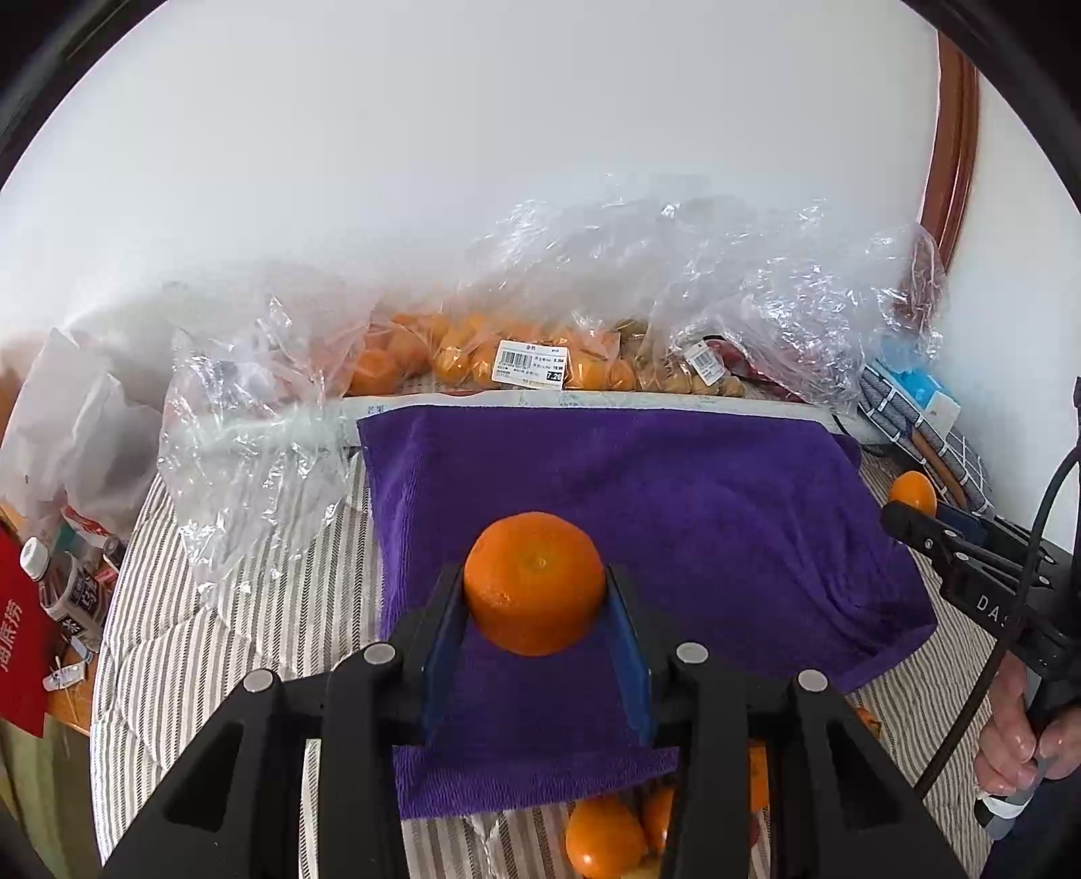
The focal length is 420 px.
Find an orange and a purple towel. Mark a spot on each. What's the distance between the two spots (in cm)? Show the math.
Orange: at (534, 572), depth ≈ 10.5 cm
Purple towel: at (741, 523), depth ≈ 25.2 cm
Gap across the image ≈ 13.9 cm
Depth gap = 25.2 - 10.5 = 14.7 cm
Total distance = √(gap across the image² + depth gap²) = √(13.9² + 14.7²) = 20.2 cm
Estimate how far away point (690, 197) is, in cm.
31.8
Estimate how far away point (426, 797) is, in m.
0.11
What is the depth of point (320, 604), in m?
0.20
